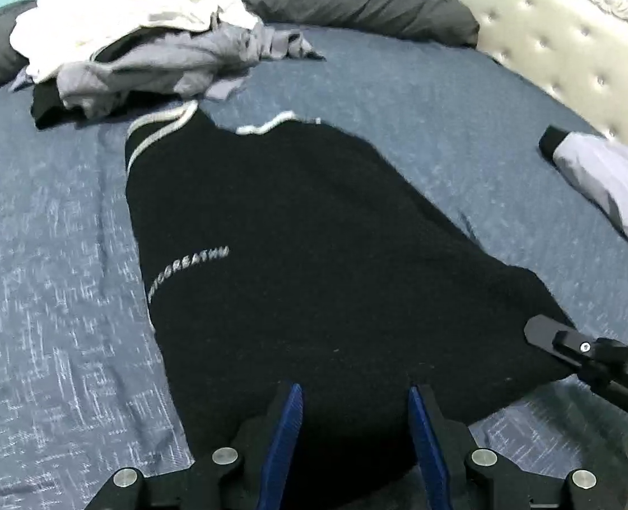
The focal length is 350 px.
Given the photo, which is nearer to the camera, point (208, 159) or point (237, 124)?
point (208, 159)

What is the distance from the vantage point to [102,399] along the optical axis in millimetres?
158

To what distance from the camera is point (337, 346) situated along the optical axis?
0.147 m

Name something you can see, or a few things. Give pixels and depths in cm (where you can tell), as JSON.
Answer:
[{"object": "black garment", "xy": [297, 252], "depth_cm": 18.3}, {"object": "blue bedspread", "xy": [18, 265]}, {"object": "cream headboard", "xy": [605, 46]}]

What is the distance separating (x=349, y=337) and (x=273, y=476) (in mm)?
86

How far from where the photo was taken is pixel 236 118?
374 mm

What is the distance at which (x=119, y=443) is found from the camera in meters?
0.145

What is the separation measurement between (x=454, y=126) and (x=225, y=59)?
1.116 ft

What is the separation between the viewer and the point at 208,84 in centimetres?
40.4

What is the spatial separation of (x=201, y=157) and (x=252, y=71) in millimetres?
341

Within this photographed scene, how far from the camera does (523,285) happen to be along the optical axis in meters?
0.166

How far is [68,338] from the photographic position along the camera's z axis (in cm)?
17.5

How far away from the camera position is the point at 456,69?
0.693 m

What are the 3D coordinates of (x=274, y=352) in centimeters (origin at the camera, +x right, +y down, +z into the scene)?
(-1.7, 4.0, 13.9)

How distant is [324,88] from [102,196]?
0.347m

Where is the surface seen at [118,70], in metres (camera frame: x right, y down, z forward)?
(-0.216, -0.206, 0.293)

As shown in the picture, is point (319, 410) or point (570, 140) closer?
point (319, 410)

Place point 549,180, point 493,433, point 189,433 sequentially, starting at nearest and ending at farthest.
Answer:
point 189,433 → point 493,433 → point 549,180
